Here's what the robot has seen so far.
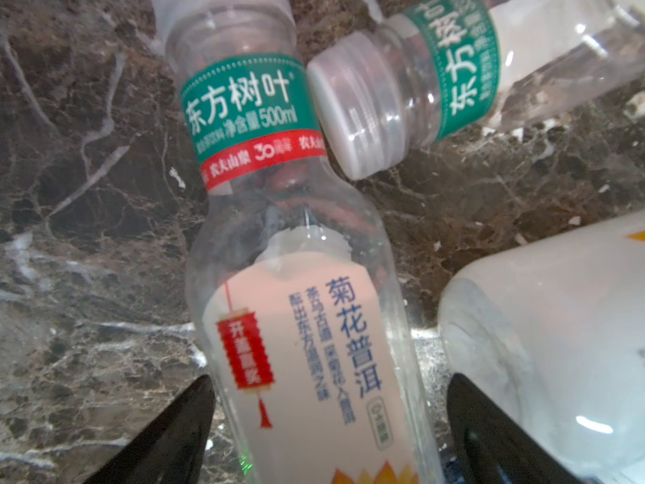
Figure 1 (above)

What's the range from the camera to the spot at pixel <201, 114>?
0.074 metres
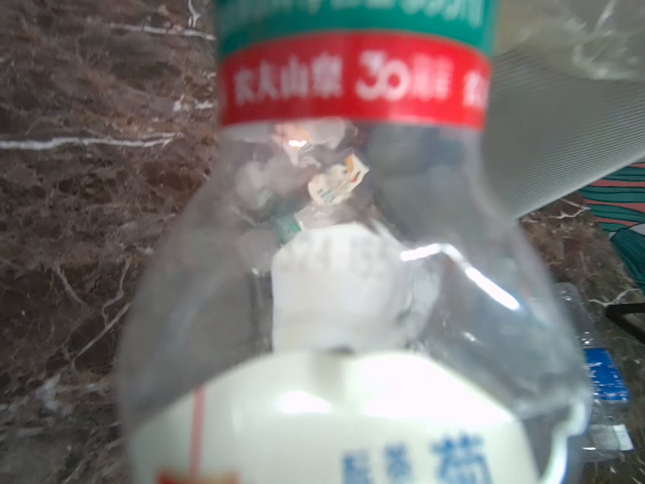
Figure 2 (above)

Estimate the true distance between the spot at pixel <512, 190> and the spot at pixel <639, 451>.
0.382 metres
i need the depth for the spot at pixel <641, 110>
0.177 metres
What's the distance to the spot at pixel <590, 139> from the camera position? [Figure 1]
0.127 metres
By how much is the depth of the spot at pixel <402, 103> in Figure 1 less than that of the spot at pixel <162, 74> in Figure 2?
0.243 metres
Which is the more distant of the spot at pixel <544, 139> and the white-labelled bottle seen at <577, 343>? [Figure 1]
the spot at pixel <544, 139>
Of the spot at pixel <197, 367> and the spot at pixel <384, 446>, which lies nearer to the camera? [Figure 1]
the spot at pixel <384, 446>
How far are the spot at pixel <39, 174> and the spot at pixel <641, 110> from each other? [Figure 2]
0.457 metres
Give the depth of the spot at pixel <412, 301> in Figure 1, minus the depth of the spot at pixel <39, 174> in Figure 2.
-0.095 metres
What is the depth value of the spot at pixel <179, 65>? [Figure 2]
0.335 metres
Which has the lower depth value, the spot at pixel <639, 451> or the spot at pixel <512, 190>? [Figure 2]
the spot at pixel <512, 190>
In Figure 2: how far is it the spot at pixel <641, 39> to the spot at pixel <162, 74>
0.417 metres
